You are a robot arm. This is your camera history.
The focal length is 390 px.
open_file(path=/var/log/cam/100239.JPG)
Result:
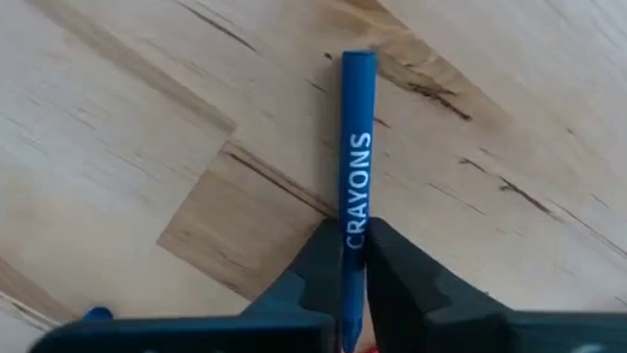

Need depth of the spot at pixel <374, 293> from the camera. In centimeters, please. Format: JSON {"value_cm": 8.7}
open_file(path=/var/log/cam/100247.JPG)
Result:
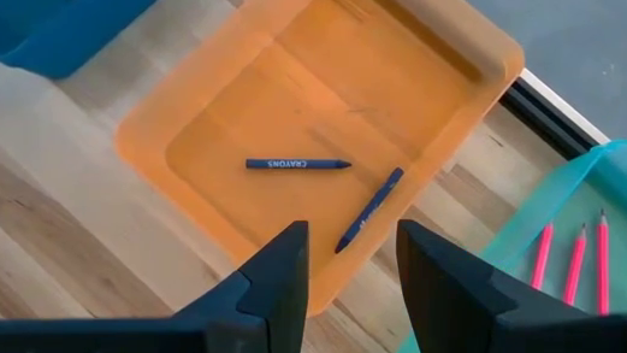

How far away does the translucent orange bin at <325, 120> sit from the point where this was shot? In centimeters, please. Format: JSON {"value_cm": 34.1}
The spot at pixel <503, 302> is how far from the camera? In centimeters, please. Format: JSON {"value_cm": 6.3}
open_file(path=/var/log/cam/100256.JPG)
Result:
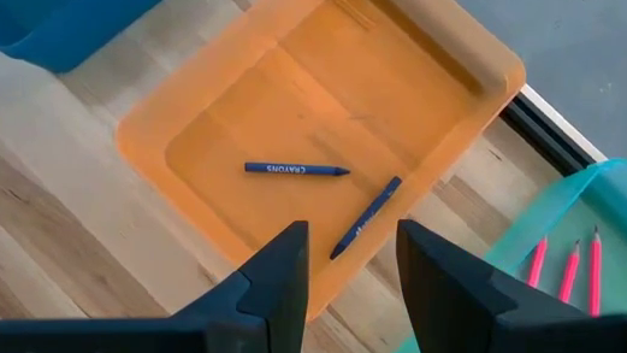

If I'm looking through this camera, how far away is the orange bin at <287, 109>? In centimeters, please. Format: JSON {"value_cm": 34.3}
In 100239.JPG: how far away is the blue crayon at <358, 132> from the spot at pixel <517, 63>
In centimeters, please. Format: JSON {"value_cm": 3.8}
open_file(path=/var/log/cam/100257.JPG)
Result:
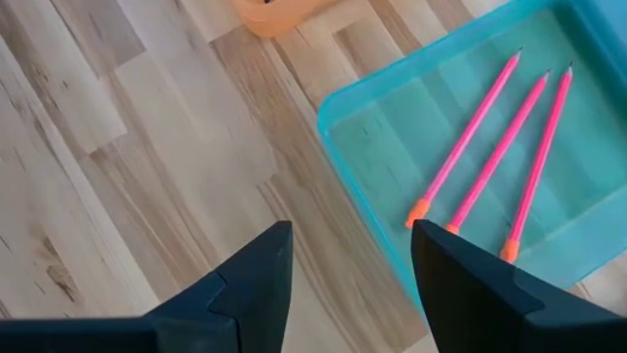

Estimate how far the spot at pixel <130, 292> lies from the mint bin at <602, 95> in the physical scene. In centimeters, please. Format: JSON {"value_cm": 42.2}
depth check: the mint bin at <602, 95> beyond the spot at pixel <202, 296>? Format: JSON {"value": true}
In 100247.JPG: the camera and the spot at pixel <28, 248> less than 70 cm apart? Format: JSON {"value": true}
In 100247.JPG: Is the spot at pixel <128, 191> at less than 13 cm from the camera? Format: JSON {"value": false}
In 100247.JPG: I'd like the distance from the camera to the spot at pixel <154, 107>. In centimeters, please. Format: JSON {"value_cm": 28.9}
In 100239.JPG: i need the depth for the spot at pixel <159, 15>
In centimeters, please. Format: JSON {"value_cm": 7.6}
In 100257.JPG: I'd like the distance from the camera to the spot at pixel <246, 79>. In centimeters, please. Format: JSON {"value_cm": 31.4}
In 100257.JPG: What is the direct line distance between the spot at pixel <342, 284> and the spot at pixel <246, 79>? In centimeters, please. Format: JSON {"value_cm": 17.9}
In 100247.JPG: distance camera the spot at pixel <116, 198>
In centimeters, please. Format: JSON {"value_cm": 32.4}
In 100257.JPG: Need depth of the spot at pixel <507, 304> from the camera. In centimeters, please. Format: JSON {"value_cm": 6.2}
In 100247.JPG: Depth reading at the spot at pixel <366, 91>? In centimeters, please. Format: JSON {"value_cm": 34.6}
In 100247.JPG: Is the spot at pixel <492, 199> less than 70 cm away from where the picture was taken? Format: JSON {"value": true}
